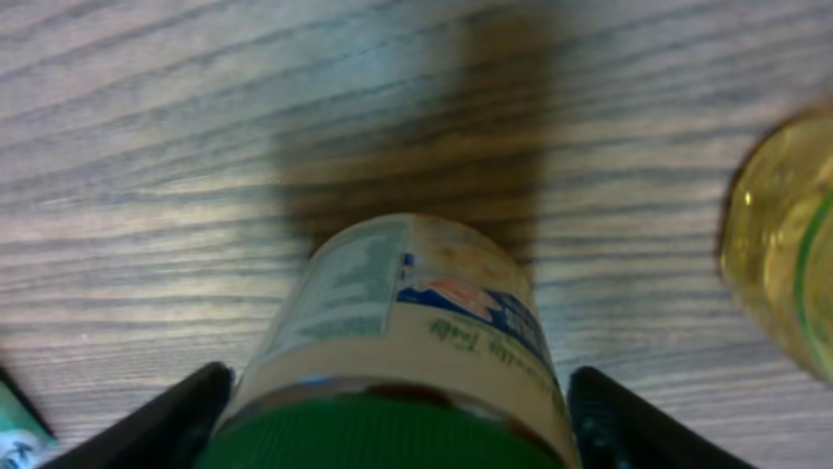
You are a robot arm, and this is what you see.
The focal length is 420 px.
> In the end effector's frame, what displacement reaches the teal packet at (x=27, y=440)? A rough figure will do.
Left 157 mm, then down 77 mm, then forward 47 mm.
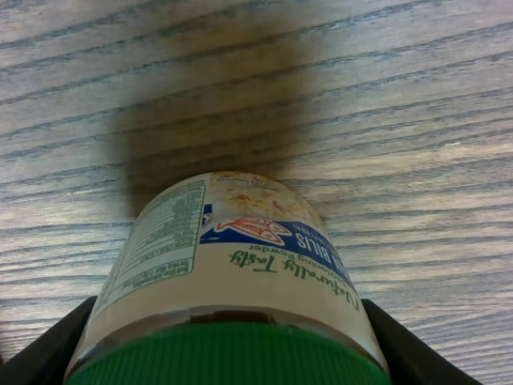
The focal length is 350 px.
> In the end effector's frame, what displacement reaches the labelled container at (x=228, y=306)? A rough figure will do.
Left 2 mm, then up 29 mm, then back 27 mm.
